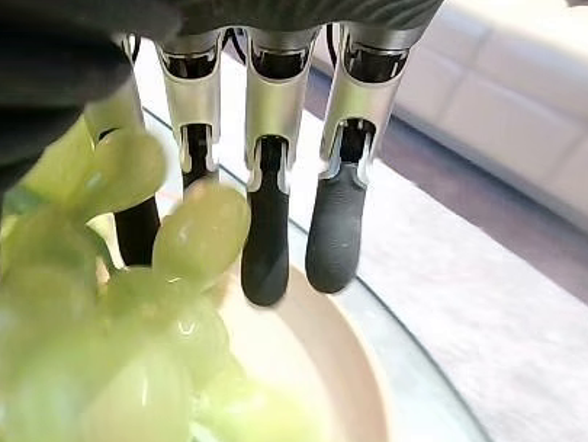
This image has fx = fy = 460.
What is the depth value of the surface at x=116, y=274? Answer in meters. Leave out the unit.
0.107

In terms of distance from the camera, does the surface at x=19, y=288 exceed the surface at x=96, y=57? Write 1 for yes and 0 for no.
1

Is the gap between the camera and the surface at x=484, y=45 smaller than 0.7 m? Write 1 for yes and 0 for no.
0

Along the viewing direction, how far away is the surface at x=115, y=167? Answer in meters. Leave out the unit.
0.112

